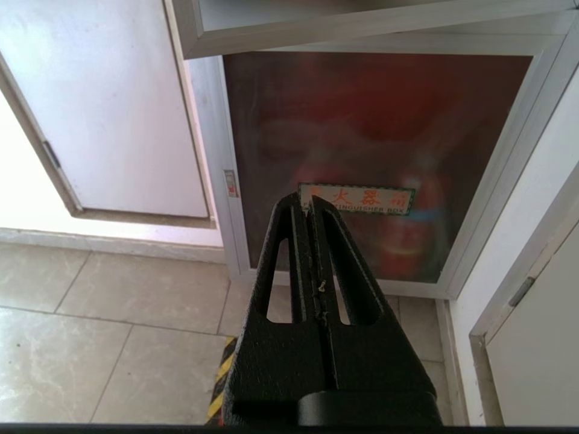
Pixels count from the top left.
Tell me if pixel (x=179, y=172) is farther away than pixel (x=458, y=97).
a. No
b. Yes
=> b
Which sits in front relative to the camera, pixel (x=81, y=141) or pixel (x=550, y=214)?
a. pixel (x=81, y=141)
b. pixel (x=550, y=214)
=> b
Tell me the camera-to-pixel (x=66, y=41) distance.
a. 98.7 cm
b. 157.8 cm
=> a
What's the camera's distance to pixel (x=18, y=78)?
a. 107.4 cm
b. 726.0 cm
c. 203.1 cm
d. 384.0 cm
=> a
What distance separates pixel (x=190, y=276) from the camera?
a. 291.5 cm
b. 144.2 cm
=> b
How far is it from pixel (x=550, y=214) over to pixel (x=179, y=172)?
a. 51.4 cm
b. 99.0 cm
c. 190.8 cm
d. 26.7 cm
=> b
